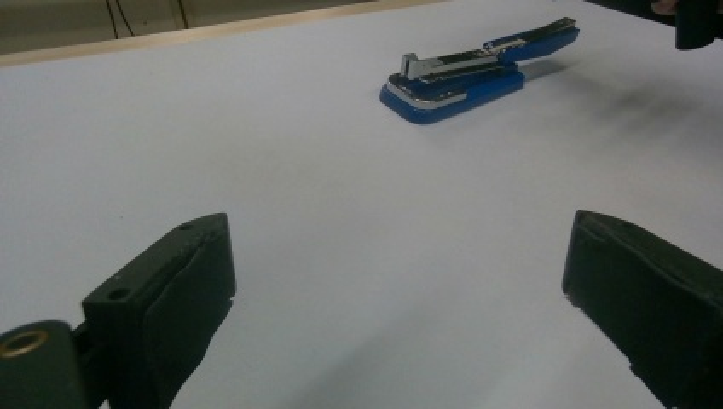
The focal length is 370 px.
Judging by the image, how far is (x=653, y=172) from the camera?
25.1 centimetres

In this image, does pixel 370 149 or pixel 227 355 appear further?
pixel 370 149

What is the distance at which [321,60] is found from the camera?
351 millimetres

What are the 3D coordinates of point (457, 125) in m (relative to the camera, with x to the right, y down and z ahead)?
(0.074, -0.060, 0.280)

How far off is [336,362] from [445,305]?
5.5cm

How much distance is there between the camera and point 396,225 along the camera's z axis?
0.20 m

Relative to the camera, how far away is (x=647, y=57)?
0.41 meters

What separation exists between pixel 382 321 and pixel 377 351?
14mm

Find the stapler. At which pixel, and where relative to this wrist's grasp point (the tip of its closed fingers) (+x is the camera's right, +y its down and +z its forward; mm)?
(461,80), offset (71, -105, 183)

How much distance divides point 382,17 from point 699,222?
375 millimetres

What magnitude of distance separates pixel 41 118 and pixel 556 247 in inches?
13.48

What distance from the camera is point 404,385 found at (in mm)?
141

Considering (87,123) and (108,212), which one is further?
(87,123)

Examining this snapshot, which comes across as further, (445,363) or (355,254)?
(355,254)

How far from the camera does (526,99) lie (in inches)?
12.48

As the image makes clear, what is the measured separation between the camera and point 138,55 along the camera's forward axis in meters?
0.34

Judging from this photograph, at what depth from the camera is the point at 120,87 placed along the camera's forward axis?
291 millimetres

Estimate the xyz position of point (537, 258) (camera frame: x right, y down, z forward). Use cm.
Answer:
(9.2, 2.8, 19.1)
